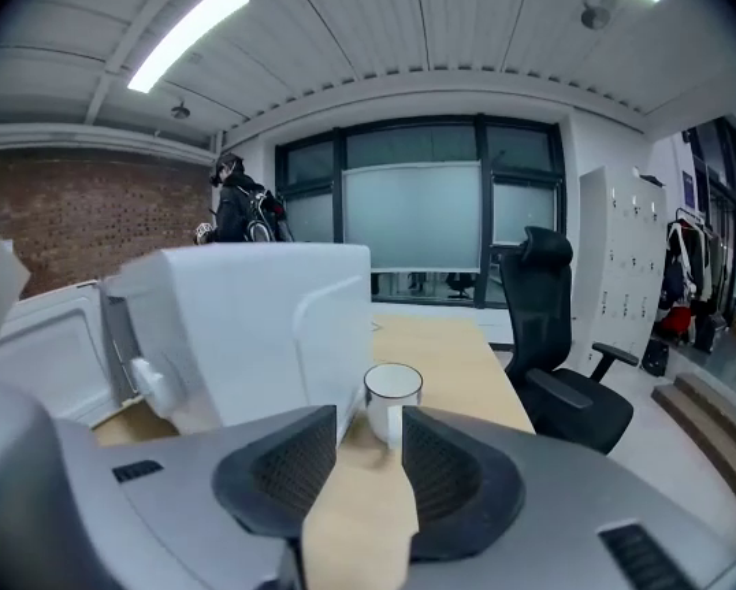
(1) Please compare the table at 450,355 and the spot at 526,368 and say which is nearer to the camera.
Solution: the table at 450,355
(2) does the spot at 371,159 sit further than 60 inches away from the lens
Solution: yep
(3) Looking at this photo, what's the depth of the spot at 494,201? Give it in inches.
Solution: approx. 82.3 inches
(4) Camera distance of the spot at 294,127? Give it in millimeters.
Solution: approx. 2167 millimeters
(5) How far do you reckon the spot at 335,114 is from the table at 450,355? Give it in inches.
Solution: approx. 109.9 inches
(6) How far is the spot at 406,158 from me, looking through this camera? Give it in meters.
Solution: approx. 2.272 meters
